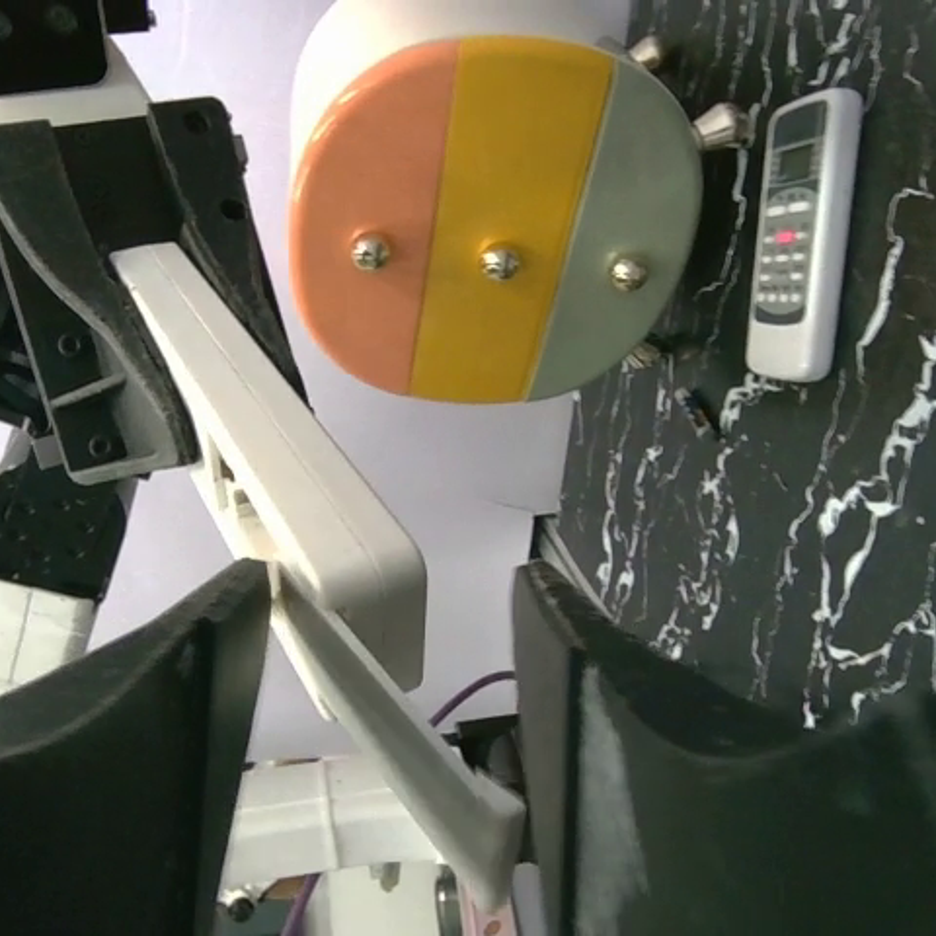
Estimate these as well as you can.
[request] Measure the long white plastic remote control at (804, 174) for me, longest side. Report lengths in inches. Round it.
[reply] 5
